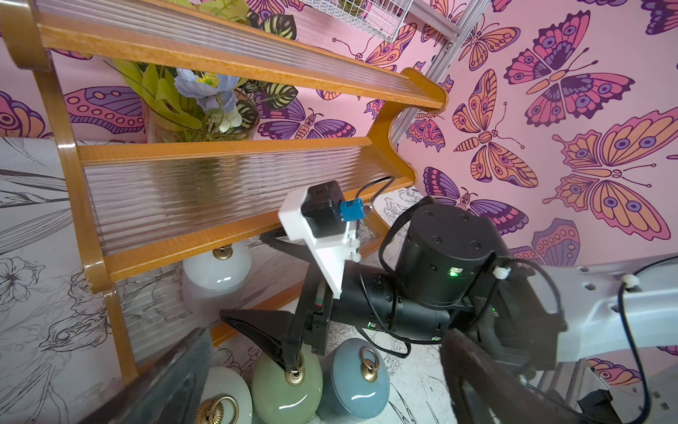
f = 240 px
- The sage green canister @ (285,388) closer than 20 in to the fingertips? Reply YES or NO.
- YES.
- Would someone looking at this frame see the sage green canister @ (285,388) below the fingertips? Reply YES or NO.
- YES.
